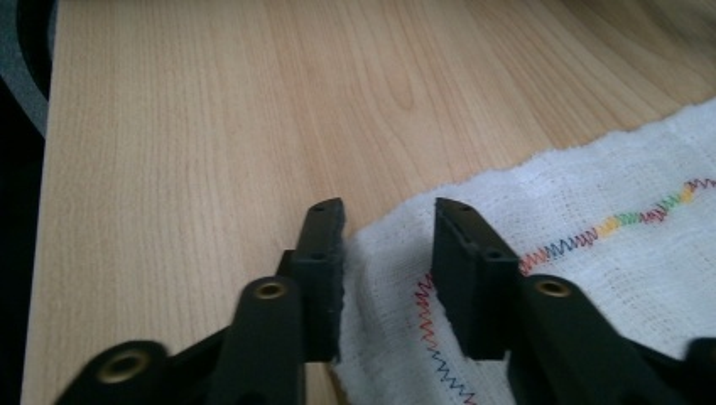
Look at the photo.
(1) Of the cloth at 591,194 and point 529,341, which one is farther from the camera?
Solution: cloth at 591,194
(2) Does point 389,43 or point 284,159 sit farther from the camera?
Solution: point 389,43
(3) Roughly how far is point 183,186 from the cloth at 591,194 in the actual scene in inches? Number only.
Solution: 5.5
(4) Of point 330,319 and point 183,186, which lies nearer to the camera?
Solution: point 330,319
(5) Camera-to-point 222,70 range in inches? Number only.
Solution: 5.6
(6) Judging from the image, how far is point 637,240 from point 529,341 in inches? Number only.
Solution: 3.5
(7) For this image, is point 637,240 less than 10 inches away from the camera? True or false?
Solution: True.
